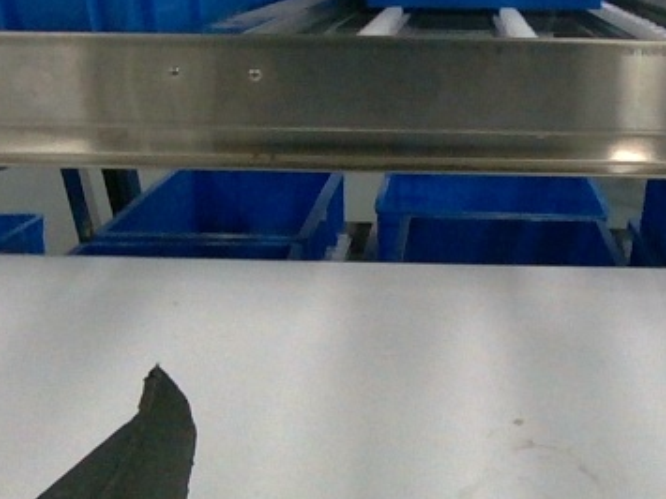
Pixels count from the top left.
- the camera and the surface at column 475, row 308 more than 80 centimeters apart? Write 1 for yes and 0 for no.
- 0
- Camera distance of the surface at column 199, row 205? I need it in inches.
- Roughly 66.7 inches.
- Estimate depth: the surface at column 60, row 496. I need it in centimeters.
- Close to 8.5 centimeters.
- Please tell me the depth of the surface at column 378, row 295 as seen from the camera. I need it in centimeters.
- About 59.0 centimeters from the camera.
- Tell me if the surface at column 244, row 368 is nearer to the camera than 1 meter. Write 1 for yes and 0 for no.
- 1
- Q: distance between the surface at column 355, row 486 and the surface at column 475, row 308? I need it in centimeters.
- Just about 19.3 centimeters.
